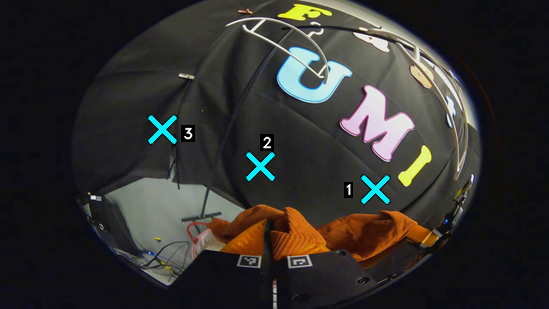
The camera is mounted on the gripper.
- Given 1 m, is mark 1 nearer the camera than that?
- Yep
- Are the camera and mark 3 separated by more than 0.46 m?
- Yep
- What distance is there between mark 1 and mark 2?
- I'd say 0.682 m.
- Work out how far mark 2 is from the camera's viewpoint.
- It's about 0.774 m away.
